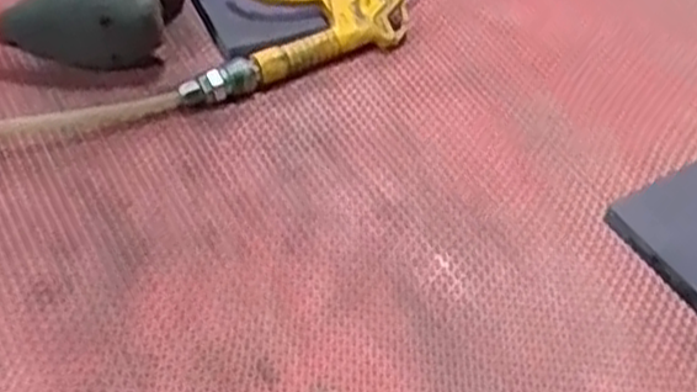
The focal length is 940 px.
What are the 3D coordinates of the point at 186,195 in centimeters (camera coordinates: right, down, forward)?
(-9.9, 0.0, 57.4)

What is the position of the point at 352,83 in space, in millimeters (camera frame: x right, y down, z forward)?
(3, -79, 654)

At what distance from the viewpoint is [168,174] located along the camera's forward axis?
582 millimetres

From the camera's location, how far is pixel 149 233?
0.560 meters

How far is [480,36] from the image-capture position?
2.282 ft

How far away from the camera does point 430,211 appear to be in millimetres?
568

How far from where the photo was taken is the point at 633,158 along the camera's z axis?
611 mm

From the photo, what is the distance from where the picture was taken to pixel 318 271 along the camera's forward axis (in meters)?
0.536

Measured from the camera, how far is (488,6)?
71.5 centimetres

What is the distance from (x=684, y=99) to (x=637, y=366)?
8.83 inches

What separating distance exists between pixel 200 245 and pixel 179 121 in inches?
4.42

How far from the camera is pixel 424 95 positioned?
64.4cm

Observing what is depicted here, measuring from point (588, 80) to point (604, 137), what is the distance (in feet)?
0.185

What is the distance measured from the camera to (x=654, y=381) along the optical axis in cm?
49.3

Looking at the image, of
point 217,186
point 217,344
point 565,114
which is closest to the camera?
point 217,344

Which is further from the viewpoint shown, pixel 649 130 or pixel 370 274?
pixel 649 130

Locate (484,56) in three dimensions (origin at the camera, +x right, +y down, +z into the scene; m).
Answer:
(0.099, -0.102, 0.680)

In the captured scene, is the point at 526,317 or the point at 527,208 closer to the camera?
the point at 526,317

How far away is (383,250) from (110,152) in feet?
0.616

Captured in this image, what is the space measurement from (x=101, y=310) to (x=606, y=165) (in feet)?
1.063

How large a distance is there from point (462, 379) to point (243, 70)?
262 millimetres

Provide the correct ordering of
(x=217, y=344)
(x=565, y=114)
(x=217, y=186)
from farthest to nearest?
(x=565, y=114) > (x=217, y=186) > (x=217, y=344)
